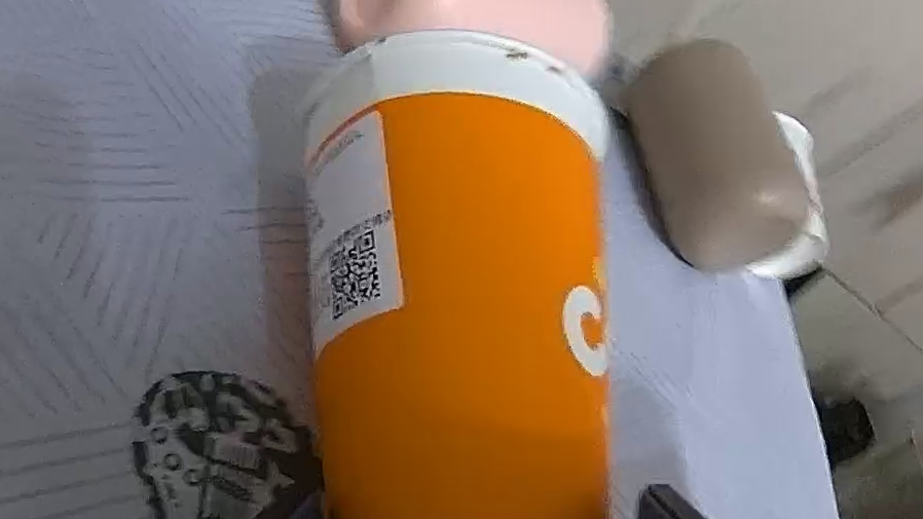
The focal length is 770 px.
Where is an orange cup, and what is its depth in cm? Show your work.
Location: (453, 157)
Edges: (315, 339), (604, 337)
Apparent size = √((604 − 315)² + (339 − 337)²) = 289 px
Physical size ≈ 5.9 cm
Depth = focal length × physical size ÷ apparent size = 770 × 5.9 ÷ 289 = 15.7 cm
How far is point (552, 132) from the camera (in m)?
0.162
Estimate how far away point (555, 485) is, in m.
0.136
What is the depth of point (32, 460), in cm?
13.6
